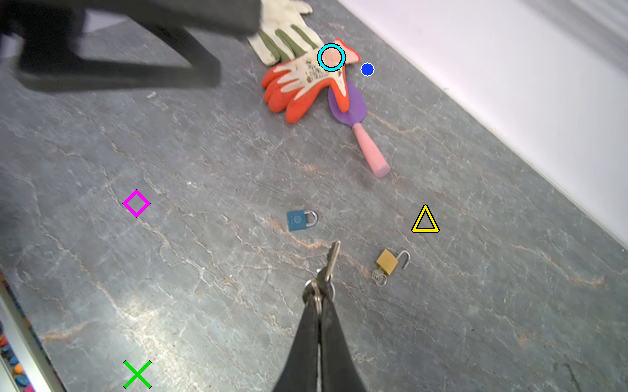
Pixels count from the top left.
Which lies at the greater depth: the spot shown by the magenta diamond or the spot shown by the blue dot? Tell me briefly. The spot shown by the blue dot.
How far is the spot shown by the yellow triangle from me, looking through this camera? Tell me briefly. 35.7 cm.
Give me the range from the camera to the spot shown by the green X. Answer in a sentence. I'd estimate 22.4 cm.
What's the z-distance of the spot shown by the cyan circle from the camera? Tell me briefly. Roughly 43.7 cm.
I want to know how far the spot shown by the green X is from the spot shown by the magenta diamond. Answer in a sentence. The distance is about 17.8 cm.
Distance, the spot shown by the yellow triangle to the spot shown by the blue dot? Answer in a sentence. I get 31.1 cm.
